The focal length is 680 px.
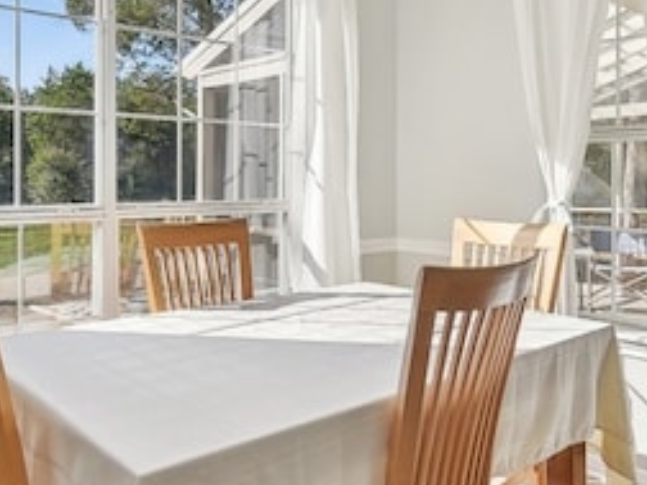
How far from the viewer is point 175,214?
2795mm

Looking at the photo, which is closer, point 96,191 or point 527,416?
point 527,416

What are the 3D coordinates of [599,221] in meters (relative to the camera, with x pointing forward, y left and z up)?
(2.94, -1.15, 0.11)

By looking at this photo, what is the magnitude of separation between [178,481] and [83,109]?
5.92ft

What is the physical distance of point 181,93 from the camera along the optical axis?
2769 mm

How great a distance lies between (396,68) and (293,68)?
688 millimetres

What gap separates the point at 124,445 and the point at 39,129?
161 cm

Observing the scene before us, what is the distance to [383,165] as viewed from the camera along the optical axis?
11.9ft

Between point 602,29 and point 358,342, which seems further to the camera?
point 602,29

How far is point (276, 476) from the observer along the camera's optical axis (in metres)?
1.20

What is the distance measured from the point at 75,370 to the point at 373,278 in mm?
2329

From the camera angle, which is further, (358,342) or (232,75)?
(232,75)

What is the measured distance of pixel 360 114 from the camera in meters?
3.48

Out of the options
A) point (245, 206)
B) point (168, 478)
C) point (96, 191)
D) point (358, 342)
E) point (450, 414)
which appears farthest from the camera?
point (245, 206)

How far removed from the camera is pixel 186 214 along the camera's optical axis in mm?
2835

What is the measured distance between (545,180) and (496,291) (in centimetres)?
174

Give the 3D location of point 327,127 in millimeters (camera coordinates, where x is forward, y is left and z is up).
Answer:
(3131, -7, 555)

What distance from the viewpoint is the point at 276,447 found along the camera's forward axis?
1.19 metres

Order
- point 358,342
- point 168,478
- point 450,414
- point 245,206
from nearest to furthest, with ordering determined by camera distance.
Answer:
point 168,478 → point 450,414 → point 358,342 → point 245,206

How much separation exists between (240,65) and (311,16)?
16.2 inches

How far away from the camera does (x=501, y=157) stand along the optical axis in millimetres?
3163

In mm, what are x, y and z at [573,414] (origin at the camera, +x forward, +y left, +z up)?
(1960, -673, -454)

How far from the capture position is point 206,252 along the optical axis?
2452 mm
